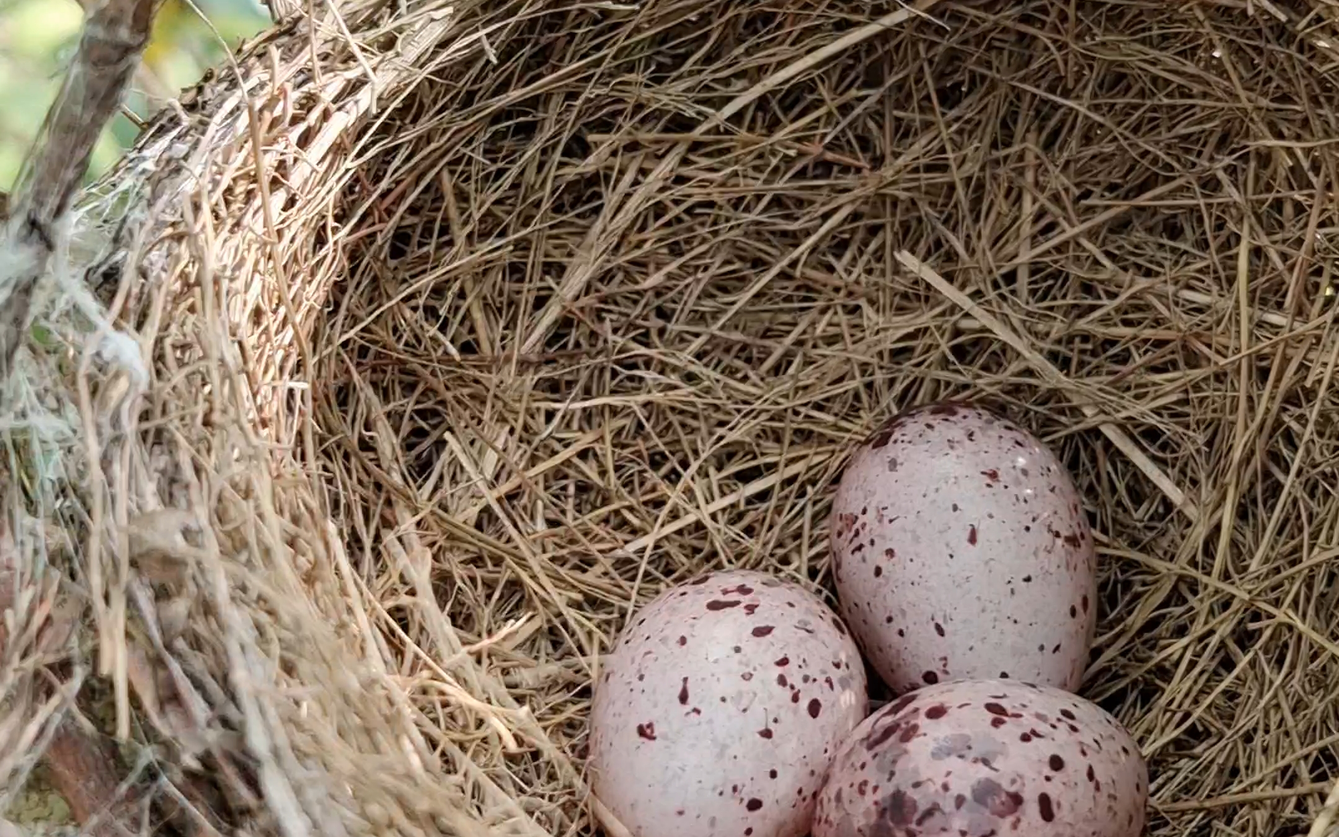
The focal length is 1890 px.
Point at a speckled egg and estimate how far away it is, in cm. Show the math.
Pixel: (963, 553)
Edge pixels: (885, 425), (1046, 684)
Apparent size = √((1046 − 885)² + (684 − 425)²) = 305 px
True size ≈ 2.1 cm
Depth = focal length × true size / apparent size = 1890 × 2.1 / 305 = 13.0 cm
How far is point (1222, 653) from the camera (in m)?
0.133
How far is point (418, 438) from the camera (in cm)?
14.5
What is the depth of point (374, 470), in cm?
13.7
